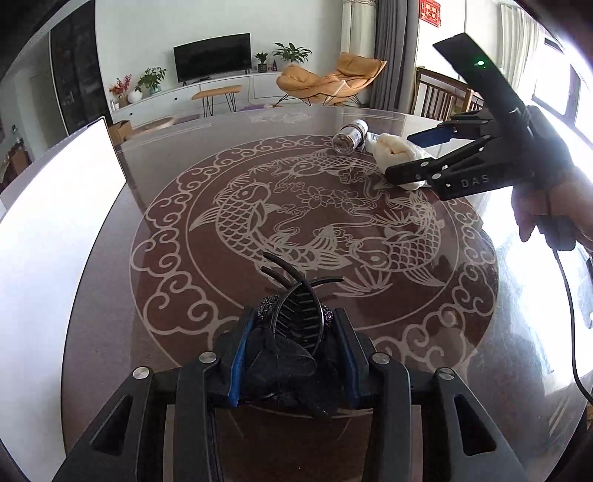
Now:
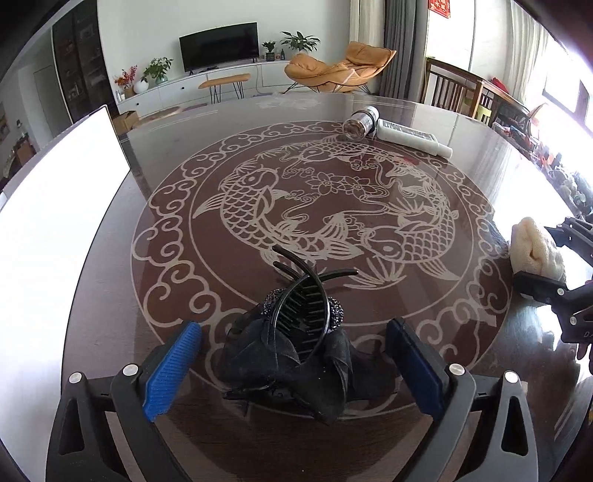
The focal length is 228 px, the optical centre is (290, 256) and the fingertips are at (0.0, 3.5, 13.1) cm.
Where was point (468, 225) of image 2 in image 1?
[454, 233]
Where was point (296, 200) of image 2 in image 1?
[288, 214]
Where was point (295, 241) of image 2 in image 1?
[287, 253]
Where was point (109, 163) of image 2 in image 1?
[106, 174]
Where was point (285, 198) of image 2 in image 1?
[277, 212]
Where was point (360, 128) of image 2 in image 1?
[349, 142]
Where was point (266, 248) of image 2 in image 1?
[260, 259]
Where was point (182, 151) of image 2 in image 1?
[177, 165]
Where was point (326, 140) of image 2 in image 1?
[316, 154]
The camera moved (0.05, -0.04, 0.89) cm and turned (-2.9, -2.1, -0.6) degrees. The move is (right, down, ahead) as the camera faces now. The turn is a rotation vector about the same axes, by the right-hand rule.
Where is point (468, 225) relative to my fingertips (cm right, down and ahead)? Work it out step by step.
Match in image 1: (454, 233)
Lens distortion: too large to triangulate
Depth ≈ 16.0 cm
Right of the camera ≈ 16.3 cm
Down from the camera ≈ -2.9 cm
Offset = (right, down, depth) - fingertips = (16.3, -2.9, 16.0) - (0.0, 3.5, 13.1) = (16.3, -6.4, 2.9) cm
Between the fingers? no
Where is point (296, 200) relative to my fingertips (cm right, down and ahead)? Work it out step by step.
Match in image 1: (288, 214)
Lens distortion: small
Without the rotation = (288, 214) rotated by (2.9, 2.1, 0.6) degrees = (297, 202)
Disparity in y = 202 - 200 = 2 px, too small to triangulate
Depth ≈ 17.4 cm
Right of the camera = (x - centre x) × depth / focal length = (296 - 290) × 17.4 / 228 = 0.5 cm
Down from the camera = (y - centre y) × depth / focal length = (200 - 256) × 17.4 / 228 = -4.3 cm
Offset = (right, down, depth) - fingertips = (0.5, -4.3, 17.4) - (0.0, 3.5, 13.1) = (0.5, -7.8, 4.3) cm
Between the fingers? no
